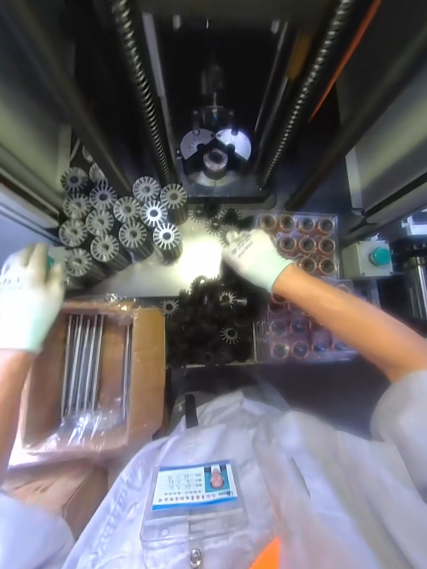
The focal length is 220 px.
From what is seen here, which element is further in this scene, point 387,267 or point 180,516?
point 387,267

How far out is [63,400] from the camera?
53.6 centimetres

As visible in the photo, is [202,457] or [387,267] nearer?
[202,457]

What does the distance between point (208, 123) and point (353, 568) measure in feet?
2.20

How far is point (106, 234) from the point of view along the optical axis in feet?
1.46

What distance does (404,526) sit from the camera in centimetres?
17.0

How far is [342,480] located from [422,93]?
633 mm

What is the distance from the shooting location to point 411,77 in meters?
0.25

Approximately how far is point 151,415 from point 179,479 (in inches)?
10.17

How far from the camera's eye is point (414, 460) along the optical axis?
0.21 metres

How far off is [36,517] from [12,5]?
0.47 metres

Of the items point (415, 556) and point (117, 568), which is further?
point (117, 568)

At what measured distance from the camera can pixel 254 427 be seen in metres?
0.33

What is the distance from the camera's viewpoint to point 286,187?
1.919ft

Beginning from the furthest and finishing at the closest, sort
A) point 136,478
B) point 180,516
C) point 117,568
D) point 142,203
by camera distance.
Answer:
point 142,203 → point 136,478 → point 180,516 → point 117,568

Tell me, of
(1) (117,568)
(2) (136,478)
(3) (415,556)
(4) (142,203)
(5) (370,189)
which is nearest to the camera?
(3) (415,556)

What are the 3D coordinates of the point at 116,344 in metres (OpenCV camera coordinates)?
(-0.253, 0.158, 0.588)

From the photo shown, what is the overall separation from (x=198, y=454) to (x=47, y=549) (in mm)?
166

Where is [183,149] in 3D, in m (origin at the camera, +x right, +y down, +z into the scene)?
(-0.063, -0.276, 0.466)

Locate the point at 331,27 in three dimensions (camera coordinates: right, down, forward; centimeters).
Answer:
(12.6, -27.5, 24.3)

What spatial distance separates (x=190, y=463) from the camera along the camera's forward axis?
28.2 centimetres

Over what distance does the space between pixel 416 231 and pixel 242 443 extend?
59.8cm

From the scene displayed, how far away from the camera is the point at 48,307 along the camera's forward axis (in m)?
0.35
